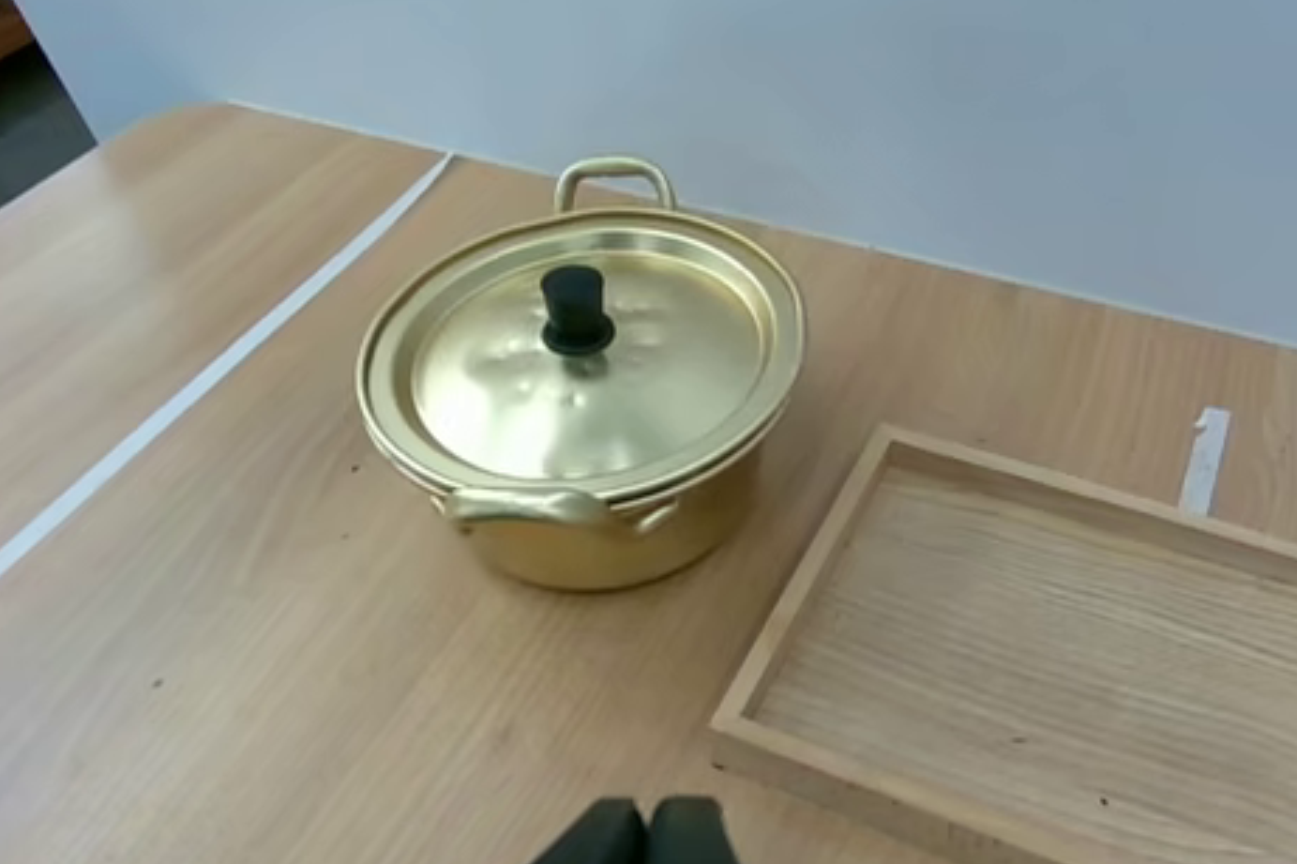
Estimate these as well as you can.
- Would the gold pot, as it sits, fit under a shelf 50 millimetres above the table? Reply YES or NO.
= NO.
